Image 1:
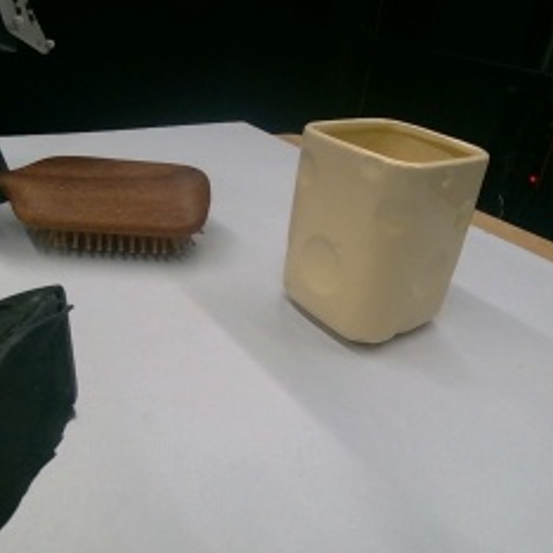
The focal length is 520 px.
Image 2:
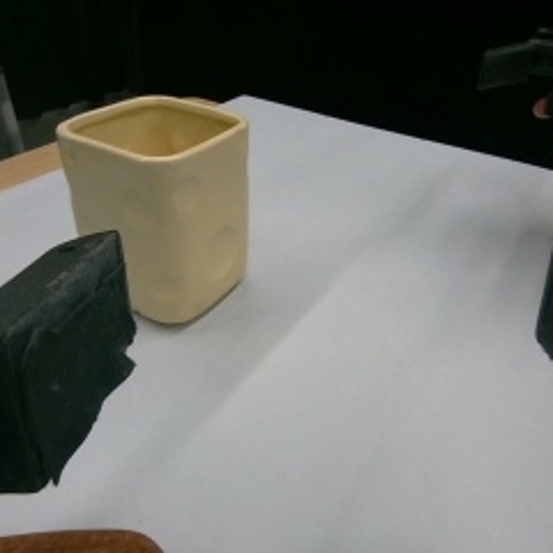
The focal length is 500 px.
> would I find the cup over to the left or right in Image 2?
Left.
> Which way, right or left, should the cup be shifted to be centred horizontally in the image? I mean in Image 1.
Left.
